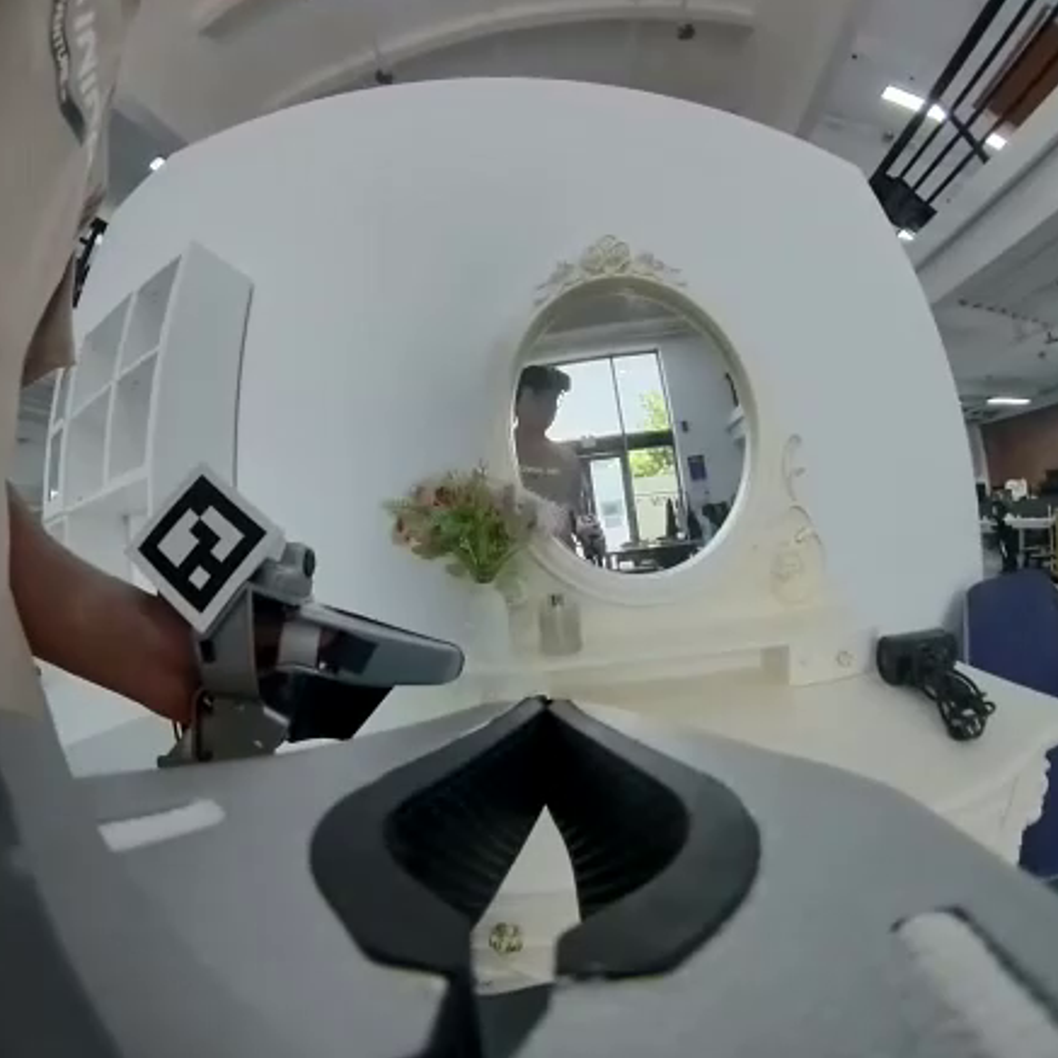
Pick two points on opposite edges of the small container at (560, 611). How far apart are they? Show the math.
True size: about 9.9 cm
Opposite edges: (561, 594), (561, 654)
Size in the image = 654 - 594 = 60 px
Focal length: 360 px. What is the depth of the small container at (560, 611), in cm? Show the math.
Depth = focal length * true size / size in the image = 360 * 9.9 / 60 = 59.4 cm
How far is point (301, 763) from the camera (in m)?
0.061
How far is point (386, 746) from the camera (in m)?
0.074
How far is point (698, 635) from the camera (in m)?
0.586
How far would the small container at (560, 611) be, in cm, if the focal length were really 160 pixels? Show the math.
Depth = focal length * true size / size in the image = 160 * 9.9 / 60 = 26.4 cm
